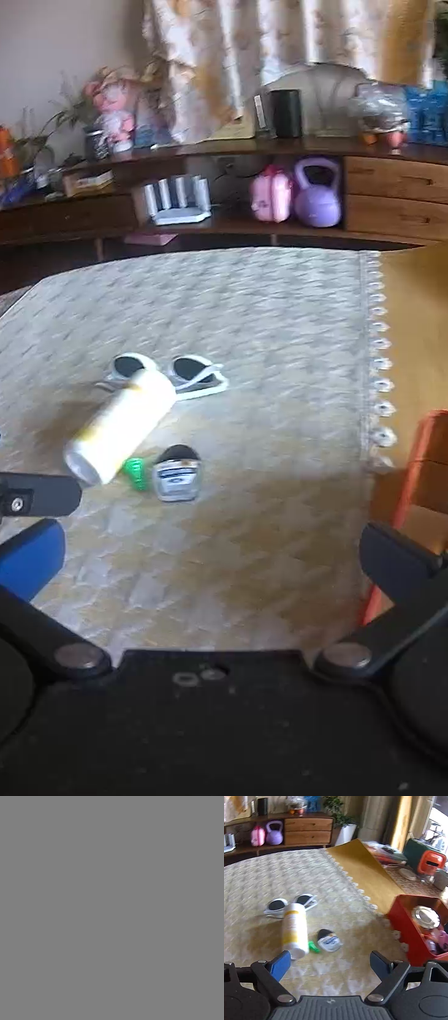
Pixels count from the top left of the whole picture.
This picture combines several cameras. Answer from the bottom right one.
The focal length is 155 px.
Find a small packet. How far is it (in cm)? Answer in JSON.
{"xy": [330, 940], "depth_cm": 28.9}
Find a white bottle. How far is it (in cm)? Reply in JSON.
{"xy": [294, 930], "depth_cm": 26.1}
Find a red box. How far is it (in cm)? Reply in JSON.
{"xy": [400, 921], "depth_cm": 32.5}
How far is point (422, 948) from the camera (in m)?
0.255
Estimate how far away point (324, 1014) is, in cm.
4.9
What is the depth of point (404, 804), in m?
1.166
